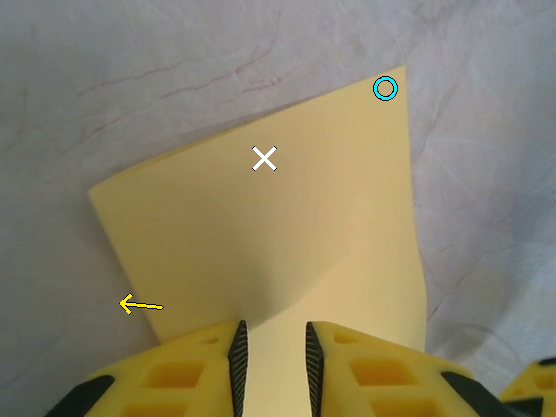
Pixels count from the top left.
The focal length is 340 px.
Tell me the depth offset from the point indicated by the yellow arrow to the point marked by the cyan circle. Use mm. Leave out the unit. 31
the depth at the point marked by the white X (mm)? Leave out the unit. 86
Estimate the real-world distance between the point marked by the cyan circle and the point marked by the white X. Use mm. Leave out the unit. 48
